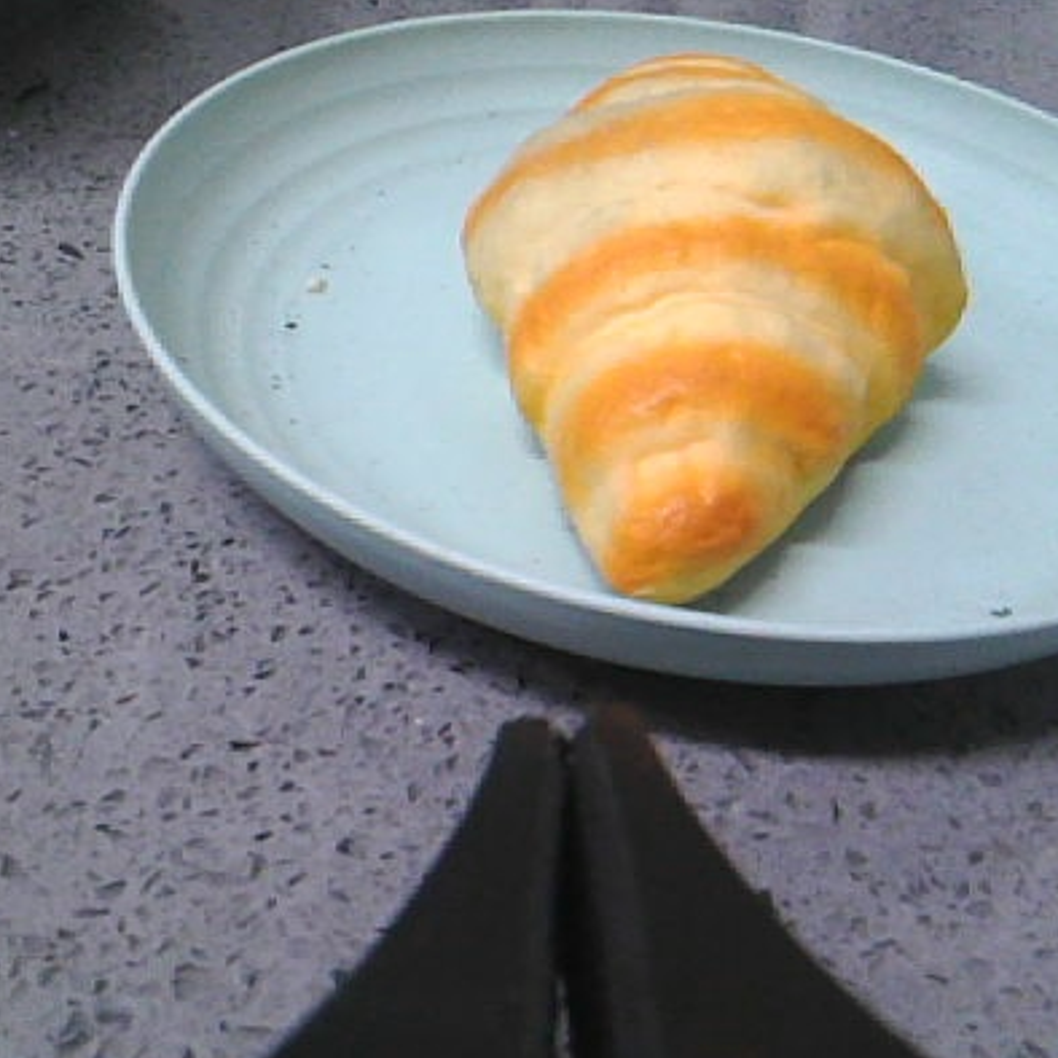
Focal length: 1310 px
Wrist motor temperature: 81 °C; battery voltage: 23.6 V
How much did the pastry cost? I can't tell its price from the photo.
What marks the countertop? Small dark specks
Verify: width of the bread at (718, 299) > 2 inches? Yes
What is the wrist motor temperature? 81 °C
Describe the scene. A golden-brown, croissant-shaped pastry sits on a pale blue-green plate. The plate rests on a speckled grey counter, and the dark tips of a gripper point toward it from the bottom of the view.
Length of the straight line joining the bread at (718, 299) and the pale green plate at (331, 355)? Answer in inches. Approx. 3.0 inches
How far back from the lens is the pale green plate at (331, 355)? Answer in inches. Approx. 9.1 inches
